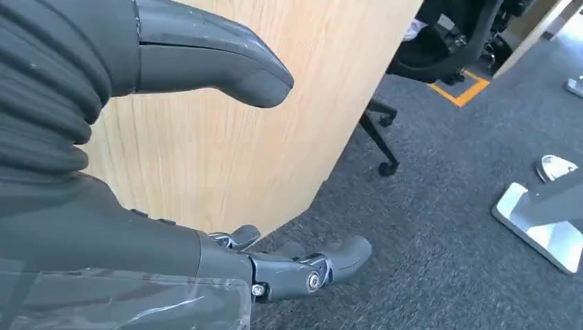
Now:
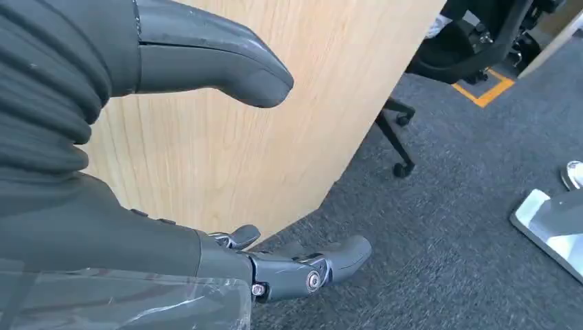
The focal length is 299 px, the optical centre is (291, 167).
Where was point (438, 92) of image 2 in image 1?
[419, 93]
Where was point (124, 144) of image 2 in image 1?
[118, 144]
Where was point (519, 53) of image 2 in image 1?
[492, 55]
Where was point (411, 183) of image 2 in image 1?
[397, 181]
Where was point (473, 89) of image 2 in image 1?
[451, 89]
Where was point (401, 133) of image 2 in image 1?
[385, 133]
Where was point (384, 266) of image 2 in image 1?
[375, 263]
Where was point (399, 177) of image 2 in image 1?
[385, 176]
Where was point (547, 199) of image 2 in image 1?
[525, 191]
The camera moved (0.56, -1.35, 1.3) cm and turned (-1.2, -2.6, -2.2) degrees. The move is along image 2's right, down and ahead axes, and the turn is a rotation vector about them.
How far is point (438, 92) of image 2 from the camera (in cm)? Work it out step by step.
Same point in image 1: (419, 93)
Lens distortion: small
Without the rotation = (419, 93) rotated by (1.2, 2.6, 2.2) degrees = (439, 90)
Parallax in y = 90 - 92 = -2 px, too small to triangulate
Depth ≈ 168.4 cm
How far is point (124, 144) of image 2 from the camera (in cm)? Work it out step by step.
Same point in image 1: (118, 144)
Lens distortion: small
Without the rotation = (118, 144) rotated by (1.2, 2.6, 2.2) degrees = (136, 132)
Parallax in x = 136 - 124 = 12 px
Pixels from centre = 136 - 291 = -155 px
Depth = (focal length · move right - pixels from centre · move ahead) / parallax = (299 · 0.56 - (-155) · 1.3) / 12 = (167.44 - (-201.5)) / 12 = 368.94 / 12 = 30.7 cm
